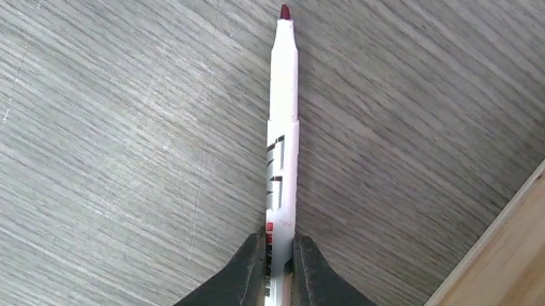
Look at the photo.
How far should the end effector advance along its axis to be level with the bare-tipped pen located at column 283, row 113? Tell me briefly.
The bare-tipped pen located at column 283, row 113 is 1.9cm ahead.
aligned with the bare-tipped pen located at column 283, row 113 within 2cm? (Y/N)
N
